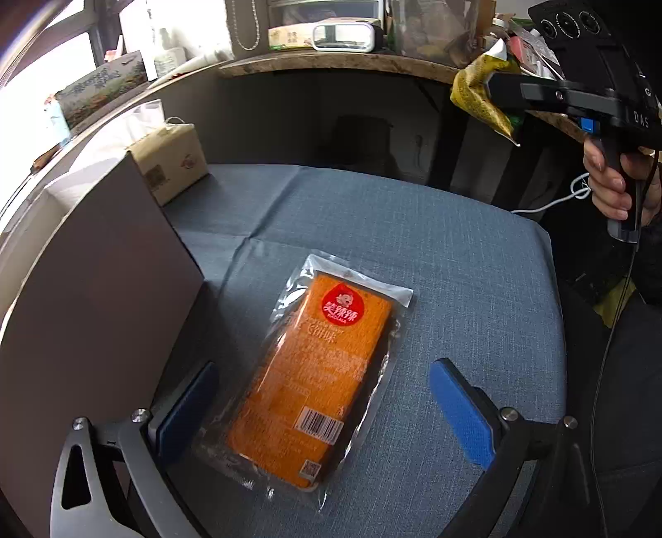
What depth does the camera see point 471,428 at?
Roughly 6.7 cm.
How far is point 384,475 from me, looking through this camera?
Somewhere near 11.2 cm.
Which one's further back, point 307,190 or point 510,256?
Probably point 307,190.
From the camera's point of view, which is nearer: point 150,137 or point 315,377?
Point 315,377 is closer.
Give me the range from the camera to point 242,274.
Its depth is about 19.0 cm.
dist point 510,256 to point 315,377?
The distance is about 20.3 cm.
